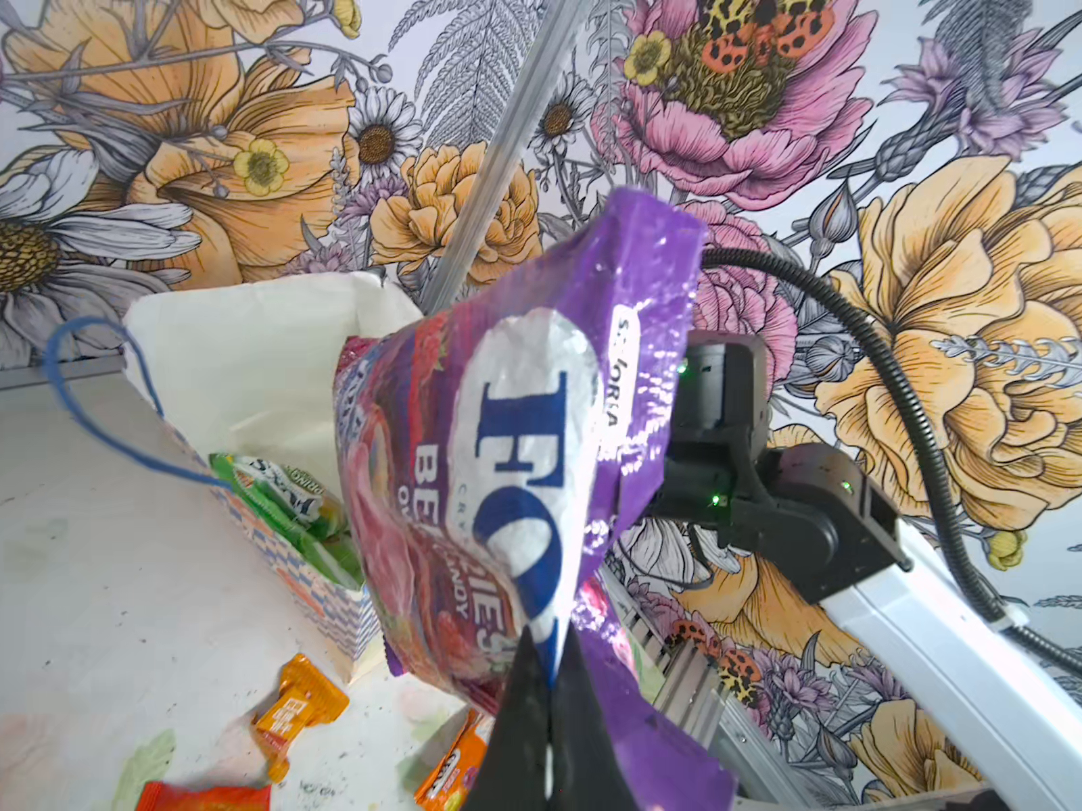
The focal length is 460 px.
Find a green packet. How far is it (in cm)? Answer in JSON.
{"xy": [280, 491], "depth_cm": 43.0}
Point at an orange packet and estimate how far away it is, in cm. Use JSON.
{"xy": [312, 702], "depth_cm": 43.2}
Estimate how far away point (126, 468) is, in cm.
48.7
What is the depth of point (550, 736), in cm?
6.6
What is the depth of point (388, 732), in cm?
46.2
